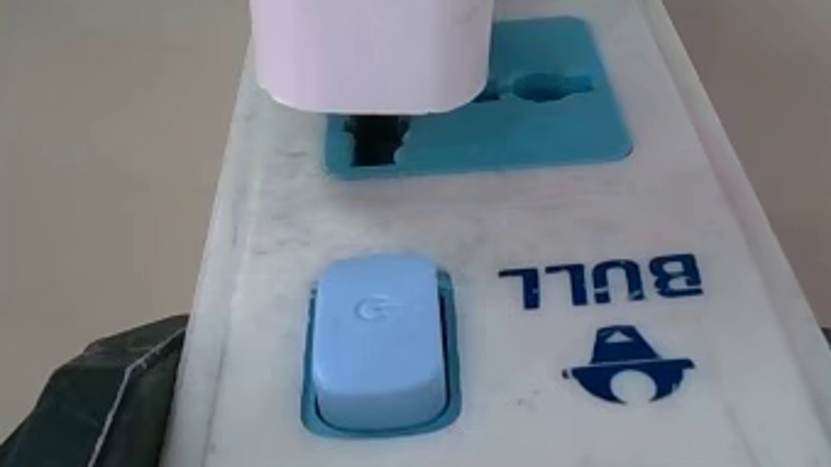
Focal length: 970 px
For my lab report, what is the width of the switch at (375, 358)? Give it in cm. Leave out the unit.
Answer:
1.1
